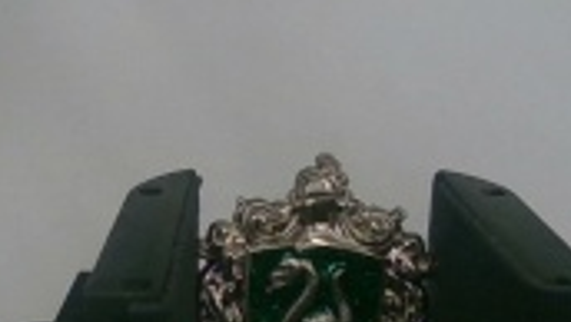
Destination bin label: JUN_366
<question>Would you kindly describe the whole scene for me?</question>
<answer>A silver-coloured ornate crest with a green panel sits at the bottom centre, between two dark gripper jaws. The background is a plain, pale grey surface. The picture is slightly blurry, and the lower part of the crest is cut off by the edge.</answer>
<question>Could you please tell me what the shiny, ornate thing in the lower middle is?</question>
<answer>It is a silver-coloured decorative crest with a dark green panel.</answer>
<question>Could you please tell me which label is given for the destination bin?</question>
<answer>The destination bin label is JUN_366.</answer>
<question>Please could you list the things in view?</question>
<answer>Silver-and-green crest, two dark gripper jaws, plain grey background</answer>
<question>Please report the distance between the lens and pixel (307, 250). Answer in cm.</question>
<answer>It's about 8.4 centimeters away.</answer>
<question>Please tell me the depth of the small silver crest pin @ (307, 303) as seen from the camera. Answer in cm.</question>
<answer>Around 8.3 centimeters.</answer>
